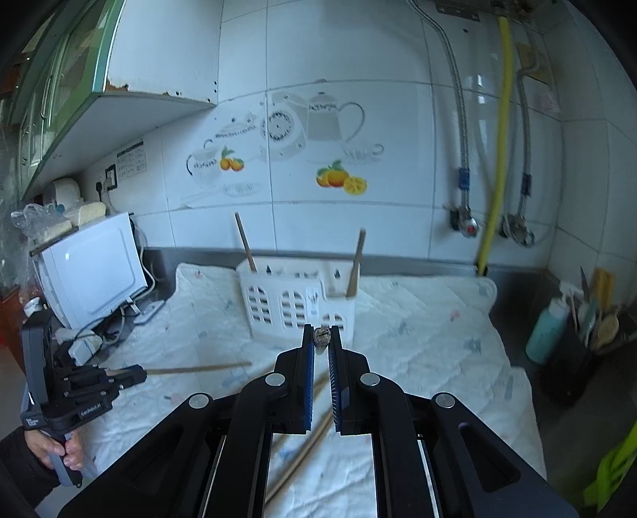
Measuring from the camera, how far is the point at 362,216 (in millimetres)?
471

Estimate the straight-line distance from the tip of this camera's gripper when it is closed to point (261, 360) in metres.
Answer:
0.298

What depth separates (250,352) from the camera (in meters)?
0.405

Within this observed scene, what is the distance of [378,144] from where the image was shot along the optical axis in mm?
404

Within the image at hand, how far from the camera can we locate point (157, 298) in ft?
1.966

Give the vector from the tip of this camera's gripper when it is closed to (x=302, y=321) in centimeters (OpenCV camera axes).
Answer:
(-2.5, 4.4, 25.9)

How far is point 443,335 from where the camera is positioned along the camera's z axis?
414 millimetres

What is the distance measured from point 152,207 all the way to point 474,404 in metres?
0.873

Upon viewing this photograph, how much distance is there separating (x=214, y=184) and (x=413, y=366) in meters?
0.557

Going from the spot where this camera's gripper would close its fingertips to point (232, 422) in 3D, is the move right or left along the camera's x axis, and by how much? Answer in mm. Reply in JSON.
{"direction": "left", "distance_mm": 25}

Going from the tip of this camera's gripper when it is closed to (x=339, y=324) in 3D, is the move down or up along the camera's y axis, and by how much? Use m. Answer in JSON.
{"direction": "down", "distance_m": 0.047}

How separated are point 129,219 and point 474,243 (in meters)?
0.880

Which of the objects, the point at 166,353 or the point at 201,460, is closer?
the point at 201,460

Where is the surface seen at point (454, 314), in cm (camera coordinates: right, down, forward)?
(28.9, 9.1, 45.7)

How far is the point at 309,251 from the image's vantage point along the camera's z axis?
53.1 cm

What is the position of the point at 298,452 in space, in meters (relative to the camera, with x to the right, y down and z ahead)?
(-0.023, 0.218, 0.237)

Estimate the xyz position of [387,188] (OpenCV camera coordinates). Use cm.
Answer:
(13.3, -15.7, 43.6)

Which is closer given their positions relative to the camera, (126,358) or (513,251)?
(126,358)

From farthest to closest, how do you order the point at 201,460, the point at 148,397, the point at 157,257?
the point at 157,257 → the point at 148,397 → the point at 201,460

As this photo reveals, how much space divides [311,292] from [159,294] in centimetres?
53.1

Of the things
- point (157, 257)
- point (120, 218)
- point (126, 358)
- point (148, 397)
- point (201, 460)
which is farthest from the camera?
point (157, 257)

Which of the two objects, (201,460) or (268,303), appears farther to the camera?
(268,303)

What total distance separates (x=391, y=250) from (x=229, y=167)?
39.6 centimetres

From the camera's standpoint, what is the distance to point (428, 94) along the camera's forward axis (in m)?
0.334

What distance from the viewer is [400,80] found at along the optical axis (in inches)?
13.23

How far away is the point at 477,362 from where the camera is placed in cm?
33.4

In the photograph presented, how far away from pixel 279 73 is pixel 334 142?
0.654 feet
